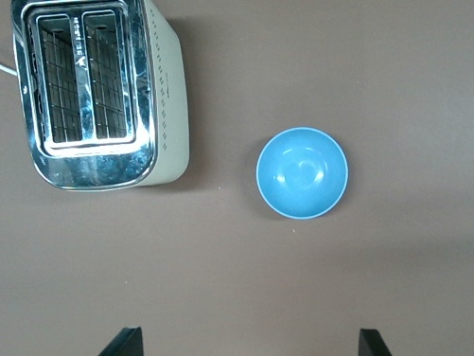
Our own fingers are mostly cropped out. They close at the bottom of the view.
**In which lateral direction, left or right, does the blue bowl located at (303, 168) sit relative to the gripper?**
Right

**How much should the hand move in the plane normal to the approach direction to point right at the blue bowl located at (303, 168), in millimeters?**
56 millimeters to the right, then 95 millimeters up

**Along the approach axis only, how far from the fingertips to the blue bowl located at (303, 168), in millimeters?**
420 millimeters

